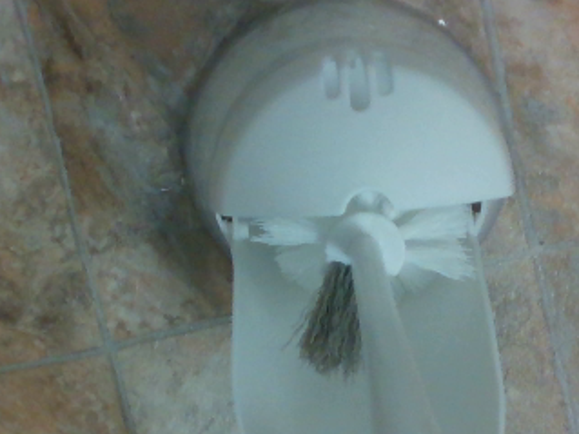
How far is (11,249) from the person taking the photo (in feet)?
1.631

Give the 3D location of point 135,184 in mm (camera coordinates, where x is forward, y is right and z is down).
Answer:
(492, -69, -15)

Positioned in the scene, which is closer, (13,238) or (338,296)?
(338,296)

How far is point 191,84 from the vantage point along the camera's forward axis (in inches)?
19.11

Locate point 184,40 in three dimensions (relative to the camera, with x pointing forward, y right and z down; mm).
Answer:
(483, -46, -77)

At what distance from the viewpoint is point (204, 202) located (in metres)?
0.476

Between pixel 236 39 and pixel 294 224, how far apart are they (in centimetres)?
14.6

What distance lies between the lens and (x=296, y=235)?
369mm

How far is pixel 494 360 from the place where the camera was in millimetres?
375

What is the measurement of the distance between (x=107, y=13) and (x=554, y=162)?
0.670 feet

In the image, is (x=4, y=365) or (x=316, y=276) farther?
(x=4, y=365)

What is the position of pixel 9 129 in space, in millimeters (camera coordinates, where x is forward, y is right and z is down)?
(490, -126, -39)

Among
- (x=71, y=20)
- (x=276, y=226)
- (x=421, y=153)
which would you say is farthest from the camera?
(x=71, y=20)

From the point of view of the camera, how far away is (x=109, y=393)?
0.505 meters

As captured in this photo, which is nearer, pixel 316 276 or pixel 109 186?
pixel 316 276

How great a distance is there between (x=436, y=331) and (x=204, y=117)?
0.139 m

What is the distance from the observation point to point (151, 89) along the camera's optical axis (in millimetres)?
486

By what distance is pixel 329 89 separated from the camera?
323 mm

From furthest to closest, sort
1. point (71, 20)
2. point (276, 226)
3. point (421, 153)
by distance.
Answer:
1. point (71, 20)
2. point (276, 226)
3. point (421, 153)

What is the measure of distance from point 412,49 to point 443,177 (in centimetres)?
5.4

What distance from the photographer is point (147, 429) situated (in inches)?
19.96

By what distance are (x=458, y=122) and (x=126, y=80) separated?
20.8 cm

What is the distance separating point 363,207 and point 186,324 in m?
0.207
